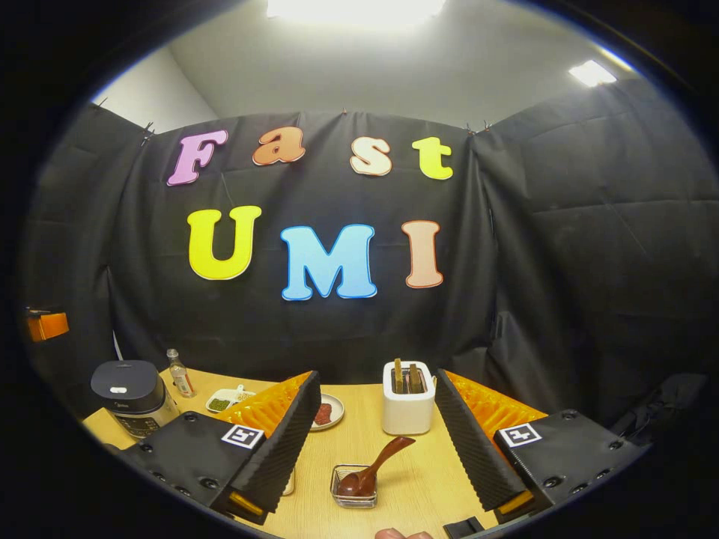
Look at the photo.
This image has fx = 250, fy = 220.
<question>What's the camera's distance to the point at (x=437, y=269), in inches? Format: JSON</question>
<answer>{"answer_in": 41.0}</answer>
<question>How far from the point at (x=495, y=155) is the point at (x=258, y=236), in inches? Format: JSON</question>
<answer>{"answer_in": 46.5}</answer>
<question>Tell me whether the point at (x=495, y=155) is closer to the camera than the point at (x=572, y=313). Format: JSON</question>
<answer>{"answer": false}</answer>
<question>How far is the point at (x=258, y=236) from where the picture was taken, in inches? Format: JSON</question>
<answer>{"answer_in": 35.2}</answer>
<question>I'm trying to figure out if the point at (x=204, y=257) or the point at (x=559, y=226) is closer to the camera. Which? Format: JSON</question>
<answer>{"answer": "point at (x=559, y=226)"}</answer>
